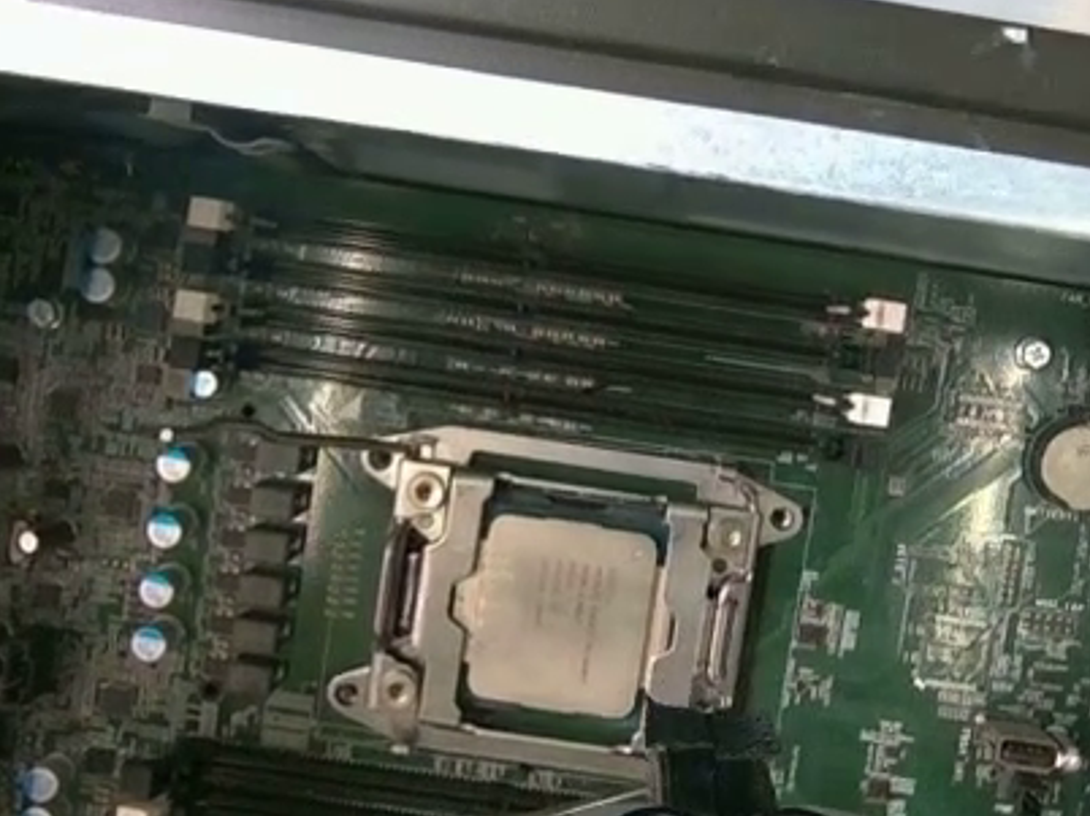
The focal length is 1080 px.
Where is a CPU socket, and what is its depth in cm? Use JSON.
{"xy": [565, 584], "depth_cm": 24.5}
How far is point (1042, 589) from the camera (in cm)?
25.5
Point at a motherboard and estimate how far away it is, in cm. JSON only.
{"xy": [310, 505], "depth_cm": 25.2}
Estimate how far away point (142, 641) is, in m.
0.244
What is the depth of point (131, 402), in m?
0.252
